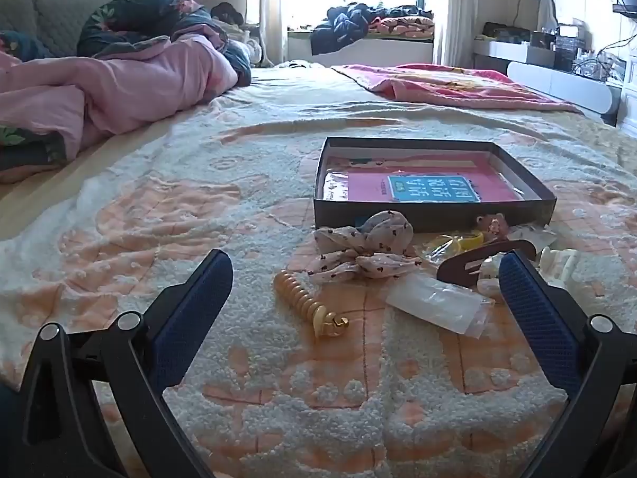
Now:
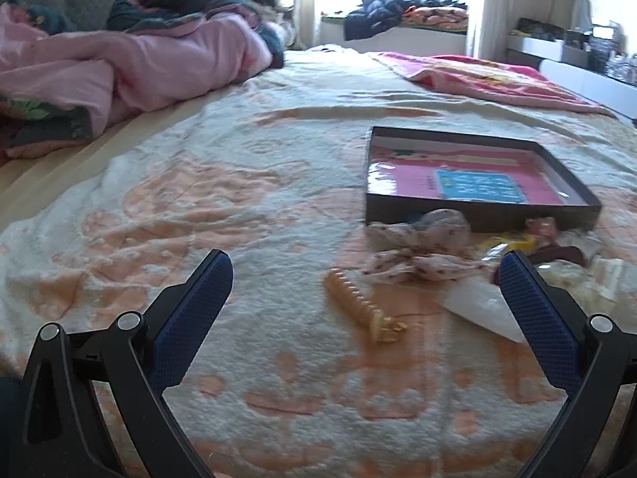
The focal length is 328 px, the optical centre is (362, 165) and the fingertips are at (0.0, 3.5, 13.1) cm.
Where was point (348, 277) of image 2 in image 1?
[295, 278]
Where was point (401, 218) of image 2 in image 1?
[348, 222]
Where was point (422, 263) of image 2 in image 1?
[364, 262]
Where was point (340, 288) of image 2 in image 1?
[288, 288]
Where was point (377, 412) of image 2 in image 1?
[323, 401]
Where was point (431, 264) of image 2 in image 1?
[372, 262]
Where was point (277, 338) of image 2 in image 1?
[230, 334]
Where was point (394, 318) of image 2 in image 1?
[337, 314]
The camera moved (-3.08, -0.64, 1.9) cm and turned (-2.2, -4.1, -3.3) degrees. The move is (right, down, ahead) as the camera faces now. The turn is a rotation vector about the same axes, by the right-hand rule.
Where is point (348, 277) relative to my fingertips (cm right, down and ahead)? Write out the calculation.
In image 1: (295, 278)
Lens distortion: too large to triangulate
Depth by eye ≈ 26.0 cm
Right of the camera ≈ -1.2 cm
Down from the camera ≈ 9.3 cm
From the fingertips = (right, down, depth) − fingertips = (-1.2, 9.3, 26.0) − (0.0, 3.5, 13.1) = (-1.2, 5.8, 12.9) cm
Between the fingers? no
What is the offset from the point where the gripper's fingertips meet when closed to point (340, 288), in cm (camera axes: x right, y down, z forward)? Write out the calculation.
In image 1: (288, 288)
Lens distortion: too large to triangulate
Depth by eye ≈ 23.4 cm
Right of the camera ≈ -1.7 cm
Down from the camera ≈ 9.3 cm
From the fingertips = (right, down, depth) − fingertips = (-1.7, 9.3, 23.4) − (0.0, 3.5, 13.1) = (-1.7, 5.8, 10.3) cm
Between the fingers? no
